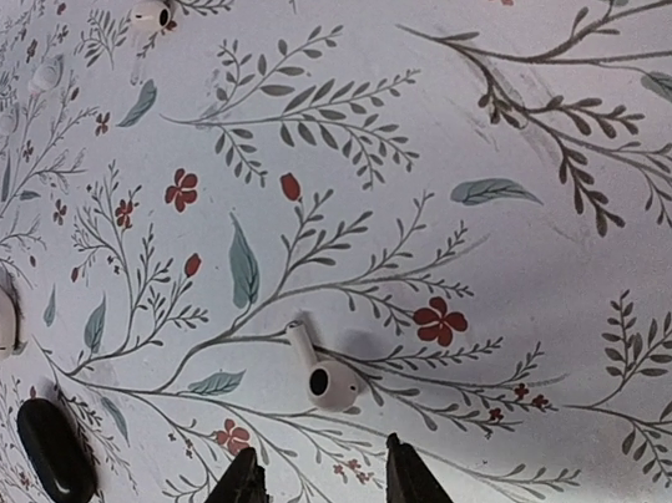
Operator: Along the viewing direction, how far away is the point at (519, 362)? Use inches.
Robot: 4
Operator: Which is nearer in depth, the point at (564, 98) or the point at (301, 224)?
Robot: point at (564, 98)
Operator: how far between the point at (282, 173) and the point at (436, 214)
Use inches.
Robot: 2
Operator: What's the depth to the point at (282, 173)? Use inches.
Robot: 5
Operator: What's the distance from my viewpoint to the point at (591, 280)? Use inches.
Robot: 4
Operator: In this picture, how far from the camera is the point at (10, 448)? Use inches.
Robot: 9
